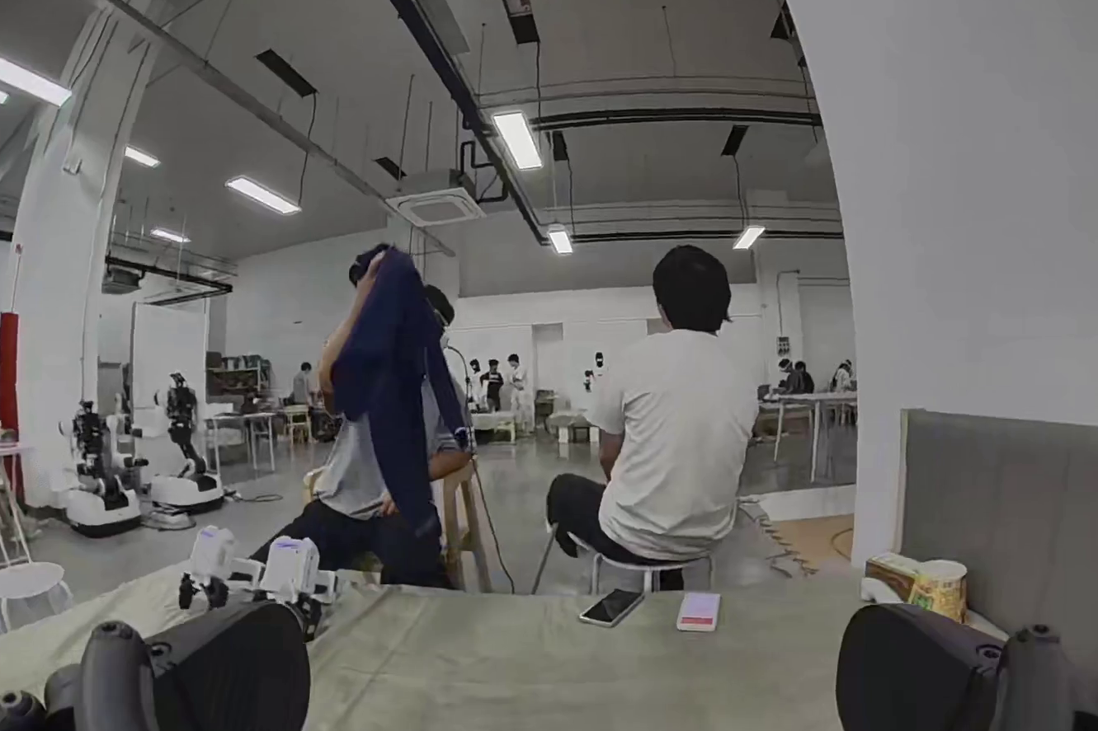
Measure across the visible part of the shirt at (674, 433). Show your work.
True size ≈ 58.2 cm
Edges: (662, 334), (690, 557)
Size in pixels = sqrt((690 - 662)^2 + (557 - 334)^2) = 225 px
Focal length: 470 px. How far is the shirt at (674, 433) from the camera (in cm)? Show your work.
Depth = focal length * true size / size in pixels = 470 * 58.2 / 225 = 121.6 cm
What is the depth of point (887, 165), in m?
1.047
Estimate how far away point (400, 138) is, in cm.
685.8
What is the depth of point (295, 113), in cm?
555.8
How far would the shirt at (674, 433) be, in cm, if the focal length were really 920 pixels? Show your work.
Depth = focal length * true size / size in pixels = 920 * 58.2 / 225 = 238.0 cm
